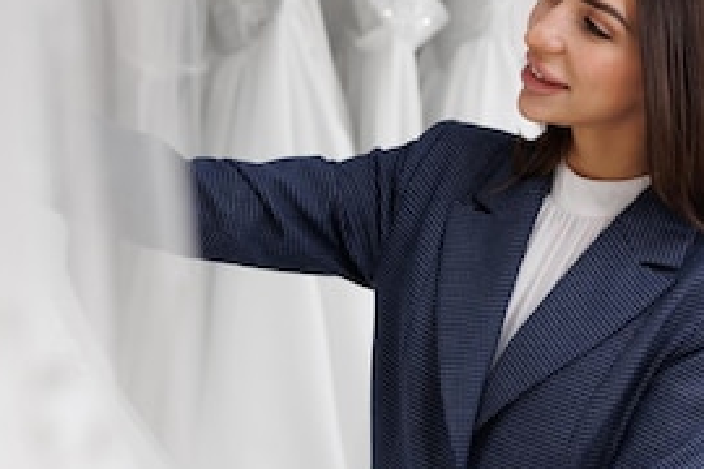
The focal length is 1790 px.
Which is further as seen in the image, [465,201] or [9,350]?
[465,201]

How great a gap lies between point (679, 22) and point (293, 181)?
0.33 meters

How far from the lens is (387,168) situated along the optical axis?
145 centimetres

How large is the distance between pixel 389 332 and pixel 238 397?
30.5 inches

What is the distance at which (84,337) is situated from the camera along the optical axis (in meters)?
0.48

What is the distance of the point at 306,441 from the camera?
216 centimetres

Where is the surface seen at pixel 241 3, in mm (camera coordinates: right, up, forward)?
(-135, 282, 2224)

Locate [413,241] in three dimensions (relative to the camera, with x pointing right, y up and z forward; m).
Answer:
(0.05, -0.01, 1.41)

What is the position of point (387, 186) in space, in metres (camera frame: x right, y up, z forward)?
(0.03, 0.04, 1.45)

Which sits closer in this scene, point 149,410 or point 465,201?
point 149,410

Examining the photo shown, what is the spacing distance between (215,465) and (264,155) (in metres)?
0.38

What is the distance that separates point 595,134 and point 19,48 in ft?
3.13

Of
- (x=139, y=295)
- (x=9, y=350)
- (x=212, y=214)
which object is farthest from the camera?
(x=212, y=214)

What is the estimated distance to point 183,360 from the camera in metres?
0.59

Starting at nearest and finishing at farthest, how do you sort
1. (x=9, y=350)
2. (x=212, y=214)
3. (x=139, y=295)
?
(x=9, y=350) < (x=139, y=295) < (x=212, y=214)

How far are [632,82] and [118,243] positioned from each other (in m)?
0.84

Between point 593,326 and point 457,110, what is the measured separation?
3.35 ft

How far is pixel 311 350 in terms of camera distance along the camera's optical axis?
2.16m

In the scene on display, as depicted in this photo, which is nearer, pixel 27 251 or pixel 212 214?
pixel 27 251

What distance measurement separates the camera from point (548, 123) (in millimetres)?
1341

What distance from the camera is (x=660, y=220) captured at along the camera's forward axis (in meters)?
1.33

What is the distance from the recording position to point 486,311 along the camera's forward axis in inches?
52.2

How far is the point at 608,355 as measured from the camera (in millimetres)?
1287
